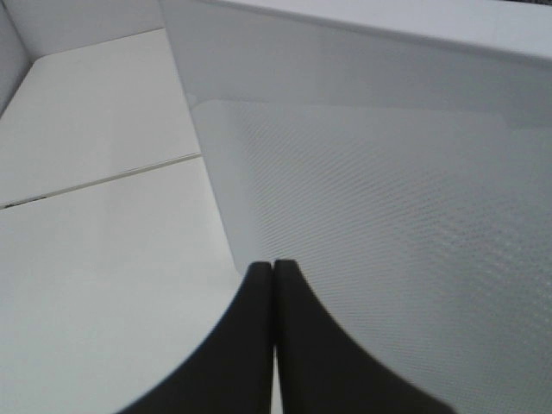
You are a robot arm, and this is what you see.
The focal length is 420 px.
[request] Where along the depth axis is the point at (388, 216), counting from the camera? No need to be exact. Reply in plain English.
[reply] Looks like 18 cm.
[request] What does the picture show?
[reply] A dark, pointed gripper with a thin gap down its middle is in front of plain white panels and a pale grey, finely textured surface.
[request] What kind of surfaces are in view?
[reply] Plain white and pale grey surfaces
[request] In this picture, how far from the camera is the point at (230, 47)? No need to be exact. Reply in plain English.
[reply] About 21 cm.
[request] Which has the lower depth value, the point at (190, 159) or the point at (492, 353)? Reply in plain English.
[reply] The point at (492, 353) is nearer.
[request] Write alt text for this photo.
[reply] A dark gripper tip in front of pale, mostly bare surfaces.
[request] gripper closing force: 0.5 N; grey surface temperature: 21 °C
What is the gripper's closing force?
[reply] 0.5 N
[request] Distance between the point at (230, 47) and the point at (388, 216) please
No need to be exact. Reply in plain English.
[reply] It comes to 11 cm.
